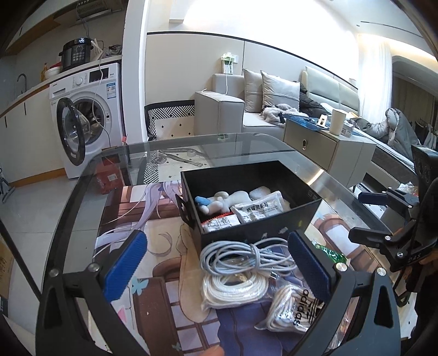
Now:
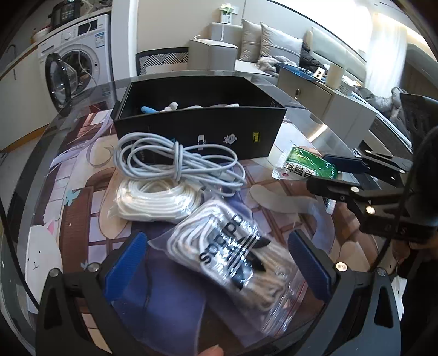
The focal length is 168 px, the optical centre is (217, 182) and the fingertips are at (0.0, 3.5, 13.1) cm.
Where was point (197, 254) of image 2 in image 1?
[291, 322]
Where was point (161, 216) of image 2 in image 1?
[247, 301]
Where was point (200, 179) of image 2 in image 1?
[272, 269]
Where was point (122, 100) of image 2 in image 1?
[190, 200]
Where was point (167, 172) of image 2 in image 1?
[247, 268]
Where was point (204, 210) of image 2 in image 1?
[286, 295]
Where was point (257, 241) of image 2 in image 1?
[318, 301]
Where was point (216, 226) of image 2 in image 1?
[296, 301]
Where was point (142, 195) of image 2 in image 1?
[229, 288]
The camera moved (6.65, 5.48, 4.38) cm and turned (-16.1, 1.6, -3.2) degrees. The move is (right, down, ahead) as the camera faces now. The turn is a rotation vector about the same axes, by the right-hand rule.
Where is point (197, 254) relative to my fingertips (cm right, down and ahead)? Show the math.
Same point in image 1: (291, 322)
Lens distortion: too large to triangulate
Depth ≈ 10.0 cm
Right of the camera ≈ -1.3 cm
Down from the camera ≈ 4.6 cm
Offset = (right, down, depth) - fingertips = (-1.3, 4.6, 10.0) - (0.0, 3.5, 13.1) = (-1.3, 1.1, -3.1) cm
If I closed now, would that point be between the fingertips? maybe
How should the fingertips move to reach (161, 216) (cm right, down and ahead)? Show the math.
Same point in image 1: (247, 301)
Lens distortion: too large to triangulate
Depth ≈ 13.0 cm
Right of the camera ≈ -4.6 cm
Down from the camera ≈ 2.8 cm
Offset = (right, down, depth) - fingertips = (-4.6, 2.8, 13.0) - (0.0, 3.5, 13.1) = (-4.6, -0.7, -0.1) cm
If I closed now, would that point be between the fingertips? maybe
